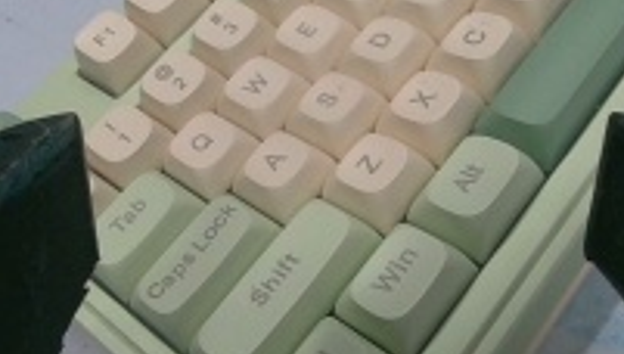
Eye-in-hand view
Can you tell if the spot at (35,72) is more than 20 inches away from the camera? No.
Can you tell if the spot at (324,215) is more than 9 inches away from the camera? No.
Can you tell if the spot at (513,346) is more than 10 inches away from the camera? No.
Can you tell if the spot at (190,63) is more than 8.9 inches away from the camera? No.
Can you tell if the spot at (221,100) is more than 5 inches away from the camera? Yes.
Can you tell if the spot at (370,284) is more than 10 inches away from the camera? No.
